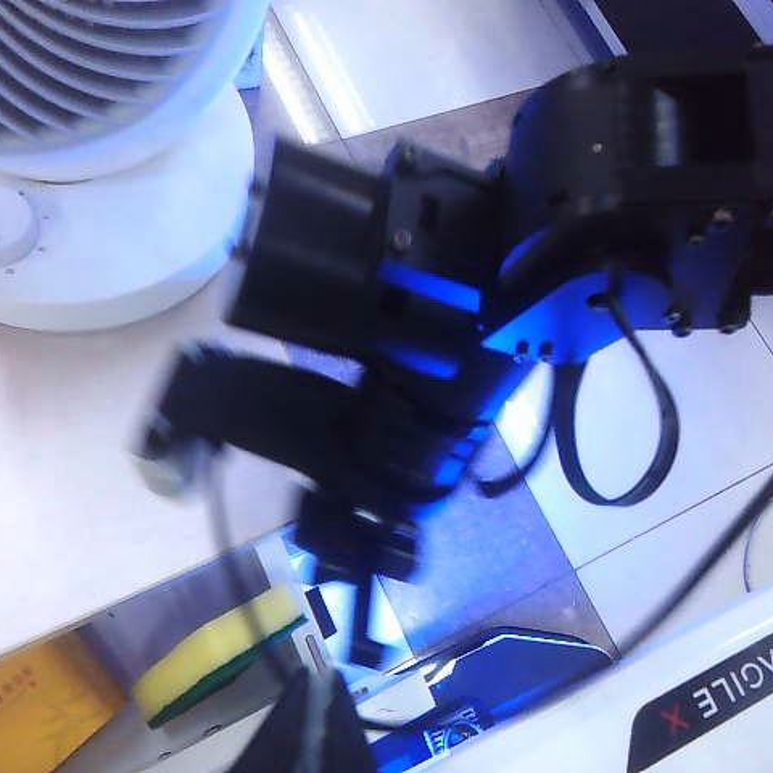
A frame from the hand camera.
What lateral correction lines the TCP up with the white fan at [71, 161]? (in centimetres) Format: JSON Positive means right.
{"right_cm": -11.7}
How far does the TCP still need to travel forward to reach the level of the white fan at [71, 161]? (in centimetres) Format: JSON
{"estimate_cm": 22.6}
